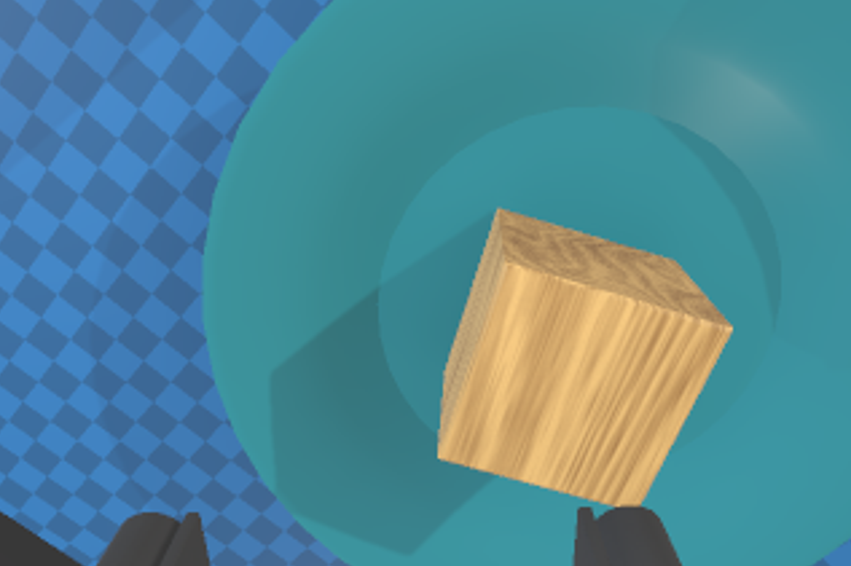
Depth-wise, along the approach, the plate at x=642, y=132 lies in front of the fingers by 0.064 metres.
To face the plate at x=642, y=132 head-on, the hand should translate 0.054 metres right and 0.065 metres up.
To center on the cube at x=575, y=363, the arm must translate right.
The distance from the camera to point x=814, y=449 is 0.177 metres.
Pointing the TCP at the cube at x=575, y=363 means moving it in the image up.
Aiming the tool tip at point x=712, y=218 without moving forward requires 0.072 metres right and 0.046 metres up.
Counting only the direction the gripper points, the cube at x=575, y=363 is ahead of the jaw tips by 0.021 metres.
